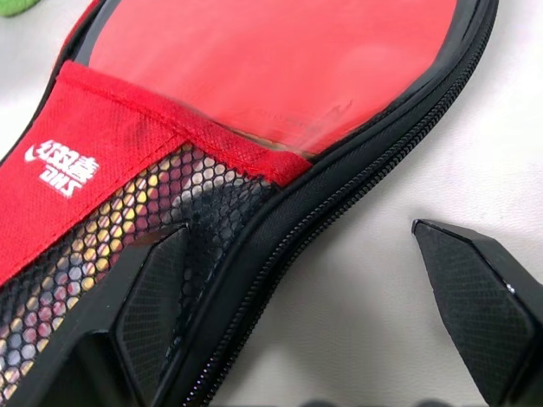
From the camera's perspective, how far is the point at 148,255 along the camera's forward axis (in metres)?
0.073

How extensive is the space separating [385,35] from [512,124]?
2.06 inches

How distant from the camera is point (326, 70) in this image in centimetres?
11.3

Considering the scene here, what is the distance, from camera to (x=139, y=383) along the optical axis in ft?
0.214

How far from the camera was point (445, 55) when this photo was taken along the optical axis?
108mm

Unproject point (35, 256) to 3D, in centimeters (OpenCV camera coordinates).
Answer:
(-7.7, 1.7, 10.9)

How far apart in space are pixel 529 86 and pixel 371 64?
0.059 m

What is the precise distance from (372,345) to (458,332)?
2.6 centimetres

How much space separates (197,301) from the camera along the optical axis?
0.292 feet

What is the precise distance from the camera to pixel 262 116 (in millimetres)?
112

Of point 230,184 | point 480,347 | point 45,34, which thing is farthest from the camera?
point 45,34

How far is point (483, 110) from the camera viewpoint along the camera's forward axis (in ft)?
0.390

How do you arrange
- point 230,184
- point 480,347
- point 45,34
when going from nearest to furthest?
point 480,347
point 230,184
point 45,34

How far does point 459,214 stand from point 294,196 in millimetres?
55

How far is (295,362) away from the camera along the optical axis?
10.2 cm

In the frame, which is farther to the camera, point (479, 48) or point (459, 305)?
point (479, 48)

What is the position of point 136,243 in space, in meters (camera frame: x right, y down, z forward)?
(-0.031, 0.009, 0.078)

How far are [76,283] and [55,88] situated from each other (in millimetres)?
89

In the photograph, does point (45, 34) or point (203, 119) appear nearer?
point (203, 119)

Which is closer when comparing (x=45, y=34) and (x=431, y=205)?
(x=431, y=205)

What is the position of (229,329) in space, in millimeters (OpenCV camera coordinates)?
(-11, 32, 88)

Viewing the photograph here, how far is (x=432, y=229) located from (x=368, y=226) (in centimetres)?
2.4

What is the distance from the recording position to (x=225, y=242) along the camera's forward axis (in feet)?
0.306
